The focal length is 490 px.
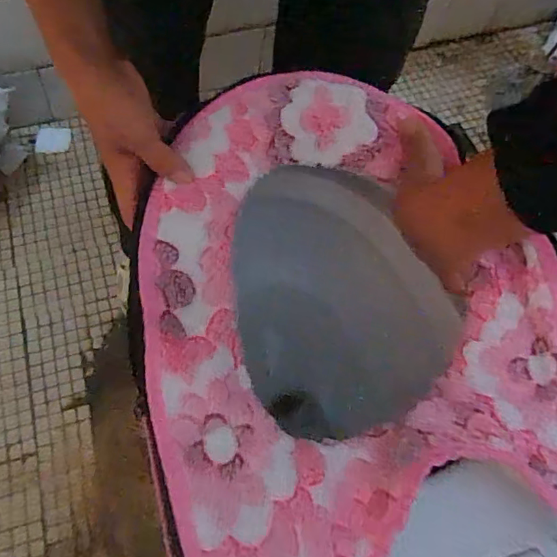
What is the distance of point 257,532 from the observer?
0.358 metres

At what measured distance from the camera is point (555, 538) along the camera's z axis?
0.431 metres

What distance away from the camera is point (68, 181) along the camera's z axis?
916 millimetres

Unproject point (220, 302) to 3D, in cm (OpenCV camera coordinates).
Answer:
(-4.8, 1.5, 37.7)

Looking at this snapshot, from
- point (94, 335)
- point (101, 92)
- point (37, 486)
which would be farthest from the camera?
point (94, 335)

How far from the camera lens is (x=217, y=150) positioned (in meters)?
0.392

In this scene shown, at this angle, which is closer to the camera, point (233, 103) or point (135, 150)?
point (135, 150)

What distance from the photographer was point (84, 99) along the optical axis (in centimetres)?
33.8

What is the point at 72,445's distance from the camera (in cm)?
75.1

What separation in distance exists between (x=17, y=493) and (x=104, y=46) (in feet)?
2.160

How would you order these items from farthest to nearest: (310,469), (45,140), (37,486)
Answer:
(45,140), (37,486), (310,469)

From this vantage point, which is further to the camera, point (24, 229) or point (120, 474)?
point (24, 229)

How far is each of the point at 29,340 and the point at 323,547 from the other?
0.617 meters

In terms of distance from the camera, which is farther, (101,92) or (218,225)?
(218,225)

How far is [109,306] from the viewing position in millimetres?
832

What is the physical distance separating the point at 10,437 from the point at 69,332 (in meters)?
0.172

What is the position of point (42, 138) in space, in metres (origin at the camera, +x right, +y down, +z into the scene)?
(-0.490, -0.288, 0.925)

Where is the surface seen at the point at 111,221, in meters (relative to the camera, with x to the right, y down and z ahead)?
(-0.322, -0.111, 0.893)

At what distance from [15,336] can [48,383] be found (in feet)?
0.327

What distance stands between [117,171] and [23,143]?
0.703 meters

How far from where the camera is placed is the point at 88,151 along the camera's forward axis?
939 mm

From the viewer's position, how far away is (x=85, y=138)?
3.120 feet

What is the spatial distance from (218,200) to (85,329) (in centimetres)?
52.4
